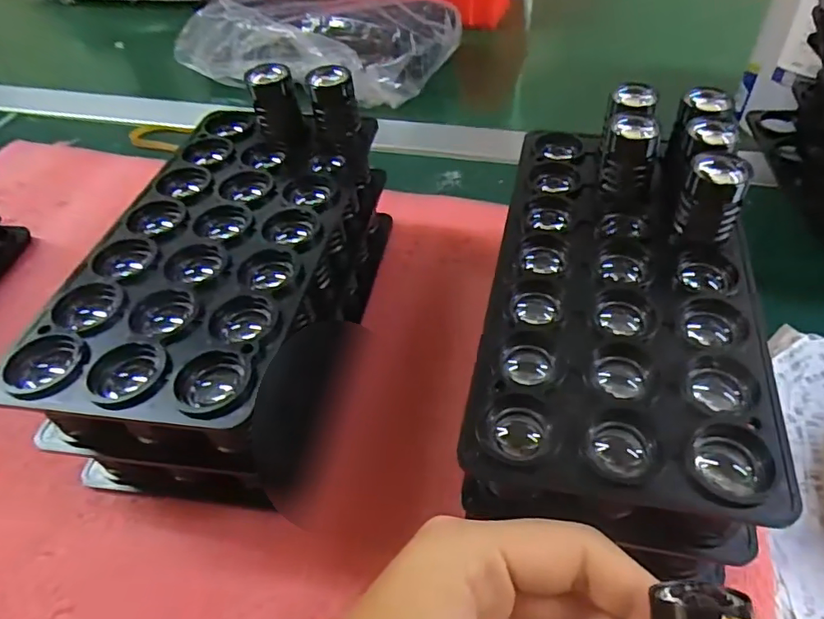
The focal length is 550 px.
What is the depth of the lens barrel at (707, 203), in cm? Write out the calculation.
Edge pixels: (727, 152), (695, 242)
Physical span ~ 3.8 cm
Span in pixels = sqrt((727 - 695)**2 + (242 - 152)**2) = 96 px
Distance from the camera = focal length * physical span / span in pixels = 550 * 3.8 / 96 = 21.8 cm
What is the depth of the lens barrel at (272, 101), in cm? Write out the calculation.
Edge pixels: (264, 63), (291, 149)
Physical span ~ 4.7 cm
Span in pixels = sqrt((291 - 264)**2 + (149 - 63)**2) = 90 px
Distance from the camera = focal length * physical span / span in pixels = 550 * 4.7 / 90 = 28.7 cm
